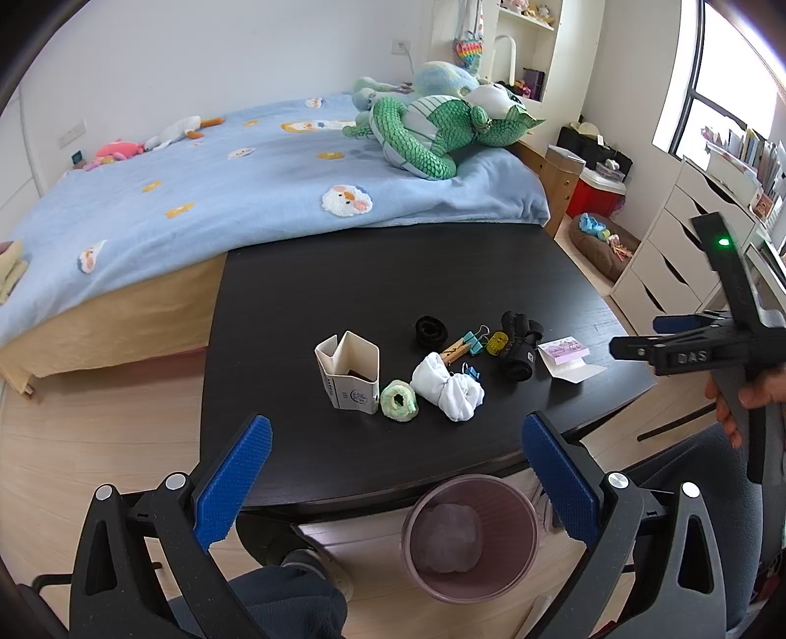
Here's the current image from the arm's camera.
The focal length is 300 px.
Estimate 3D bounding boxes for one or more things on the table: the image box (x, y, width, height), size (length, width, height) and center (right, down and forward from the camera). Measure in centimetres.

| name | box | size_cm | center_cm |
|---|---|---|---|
| white cloth | [410, 353, 74, 69] | [6.6, 4.4, 3.8] | [5.2, 6.9, 28.0] |
| open cardboard box | [315, 331, 64, 83] | [5.6, 5.1, 6.5] | [-4.0, 5.3, 26.9] |
| green tape roll | [380, 379, 39, 43] | [3.2, 3.0, 3.7] | [0.4, 7.5, 27.2] |
| black strap | [499, 311, 44, 71] | [7.0, 5.2, 3.7] | [14.0, 3.1, 32.1] |

